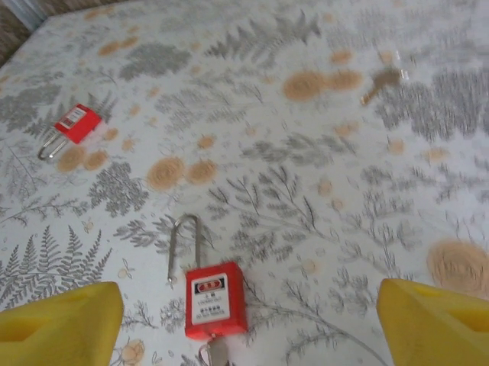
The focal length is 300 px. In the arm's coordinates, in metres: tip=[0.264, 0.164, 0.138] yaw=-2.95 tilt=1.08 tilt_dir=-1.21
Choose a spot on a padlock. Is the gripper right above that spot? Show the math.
Padlock: pixel (216, 302)
Where the gripper would land: (307, 344)
Offset right in the image ≈ -0.054 m
Offset up in the image ≈ 0.026 m
Image right, in the arm's axes = (cos(yaw), sin(yaw)) = (cos(-2.95), sin(-2.95)) = (-0.982, -0.190)
Image up, in the arm's axes = (-sin(yaw), cos(yaw)) = (0.190, -0.982)
Move = offset right * image right + offset up * image up = -0.054 * (-0.982, -0.190) + 0.026 * (0.190, -0.982) = (0.058, -0.015) m
Target = tip + move = (0.264, 0.164) + (0.058, -0.015) = (0.322, 0.149) m
Length of the move = sqrt(0.058^2 + (-0.015)^2) = 0.060 m
Lined up (within 0.02 m)? 0.060 >= 0.02, so no
